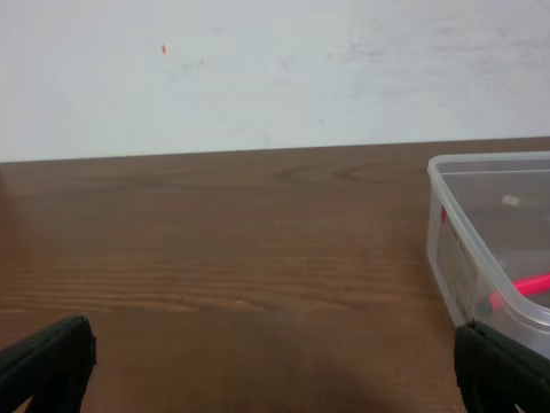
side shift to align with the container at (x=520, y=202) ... Right: 22cm.
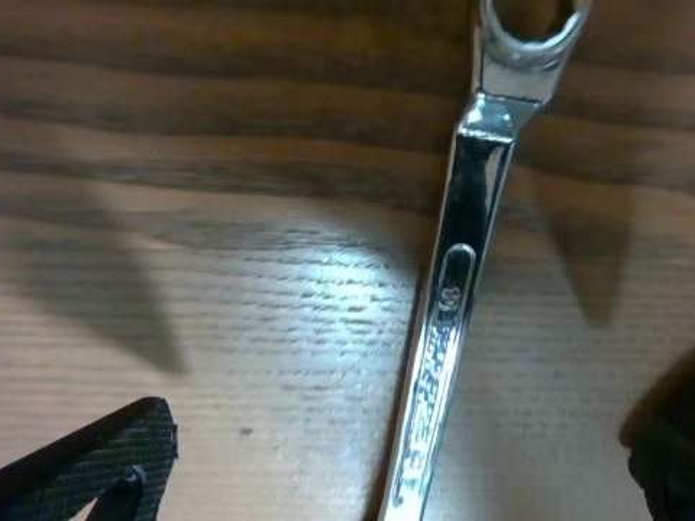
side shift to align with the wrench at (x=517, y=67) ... Right: 2cm.
